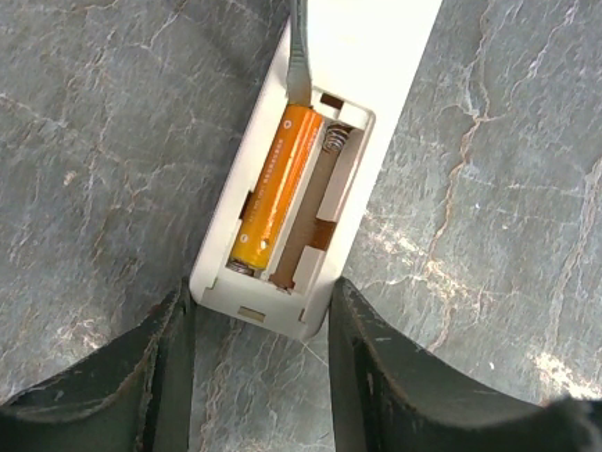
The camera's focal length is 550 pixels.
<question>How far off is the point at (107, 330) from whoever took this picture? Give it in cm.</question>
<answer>14.7</answer>
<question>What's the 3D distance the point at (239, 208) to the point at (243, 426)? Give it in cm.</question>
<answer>6.5</answer>
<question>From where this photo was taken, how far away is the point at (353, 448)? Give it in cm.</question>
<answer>9.9</answer>
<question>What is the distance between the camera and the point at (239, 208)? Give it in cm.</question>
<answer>13.7</answer>
